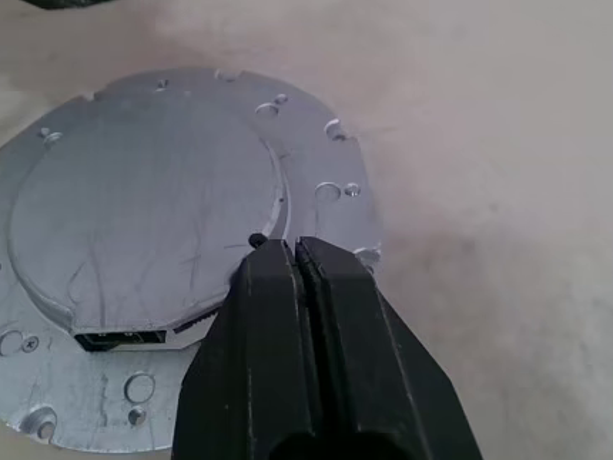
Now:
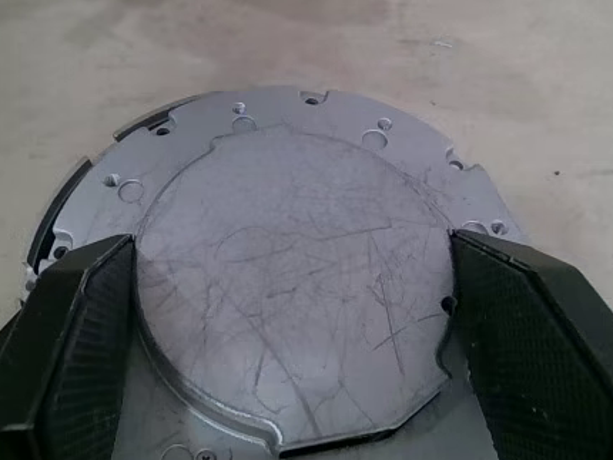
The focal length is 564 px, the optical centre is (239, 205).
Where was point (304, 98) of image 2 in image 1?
moved
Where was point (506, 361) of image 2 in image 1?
on the gripper
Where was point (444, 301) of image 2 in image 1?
moved
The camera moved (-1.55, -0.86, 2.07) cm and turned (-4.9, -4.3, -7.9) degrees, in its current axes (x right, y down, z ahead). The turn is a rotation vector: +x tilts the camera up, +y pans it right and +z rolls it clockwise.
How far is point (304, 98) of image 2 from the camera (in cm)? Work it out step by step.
Match in image 1: it moved, so can't triangulate
Estimated depth ≈ 12.1 cm
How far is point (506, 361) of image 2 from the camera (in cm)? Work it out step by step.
Match in image 1: it moves with the camera, so can't triangulate
Estimated depth ≈ 7.8 cm
